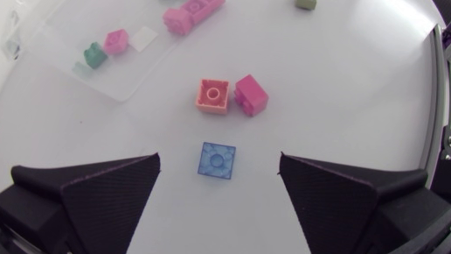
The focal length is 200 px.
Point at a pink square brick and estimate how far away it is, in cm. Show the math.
Pixel: (212, 97)
Opposite edges: (197, 94), (227, 98)
Size in the image = √((227 - 197)² + (98 - 94)²) = 30 px
Actual size ≈ 3.2 cm
Distance from the camera = focal length × actual size / size in the image = 200 × 3.2 / 30 = 21.3 cm
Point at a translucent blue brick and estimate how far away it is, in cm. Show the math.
Pixel: (218, 153)
Opposite edges: (201, 158), (233, 163)
Size in the image = √((233 - 201)² + (163 - 158)²) = 32 px
Actual size ≈ 3.1 cm
Distance from the camera = focal length × actual size / size in the image = 200 × 3.1 / 32 = 19.4 cm
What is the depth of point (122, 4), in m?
0.33
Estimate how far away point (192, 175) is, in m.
0.20
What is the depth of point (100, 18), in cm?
32.3
